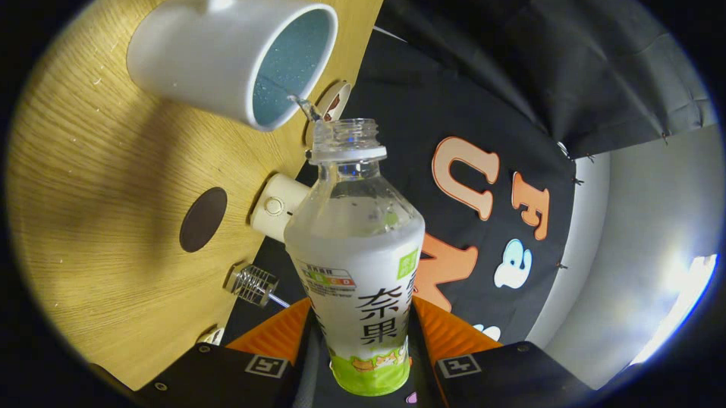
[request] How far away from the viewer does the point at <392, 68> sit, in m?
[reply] 0.835 meters.
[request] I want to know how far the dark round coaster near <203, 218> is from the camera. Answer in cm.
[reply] 29.5 centimeters.
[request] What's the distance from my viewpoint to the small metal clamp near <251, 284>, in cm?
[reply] 47.2 centimeters.
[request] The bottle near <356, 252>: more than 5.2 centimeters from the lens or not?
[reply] Yes.
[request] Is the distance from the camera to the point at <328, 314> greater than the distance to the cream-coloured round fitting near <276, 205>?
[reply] No.
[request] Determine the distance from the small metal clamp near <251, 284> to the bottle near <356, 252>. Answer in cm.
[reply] 49.2 centimeters.
